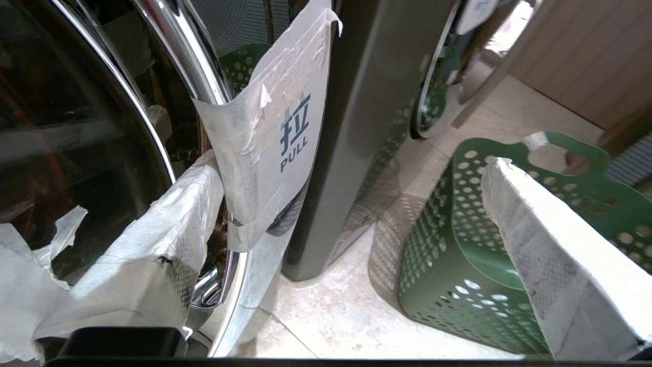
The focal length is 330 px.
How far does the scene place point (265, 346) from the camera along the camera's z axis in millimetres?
606

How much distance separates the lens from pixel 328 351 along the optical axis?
626 mm

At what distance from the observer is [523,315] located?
47.1 cm

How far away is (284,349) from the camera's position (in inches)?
24.06
